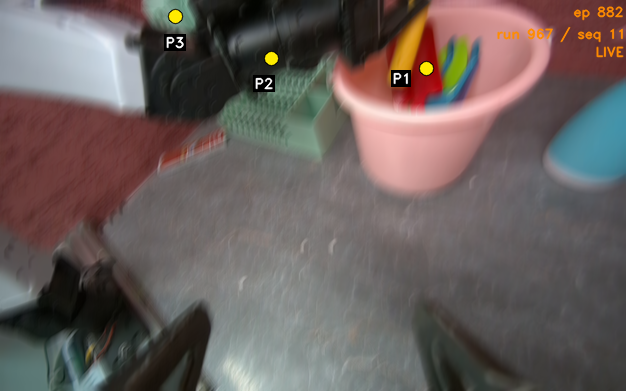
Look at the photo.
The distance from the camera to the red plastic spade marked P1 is 0.31 meters.
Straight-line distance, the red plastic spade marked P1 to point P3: 0.41 meters.
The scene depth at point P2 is 0.20 meters.
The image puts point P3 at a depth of 0.37 meters.
